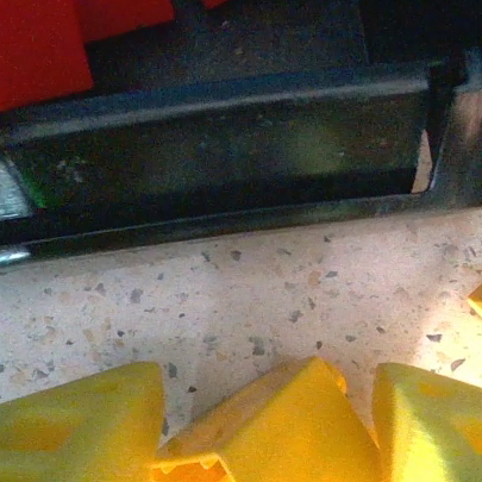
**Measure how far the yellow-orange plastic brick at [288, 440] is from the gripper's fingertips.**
0.016m

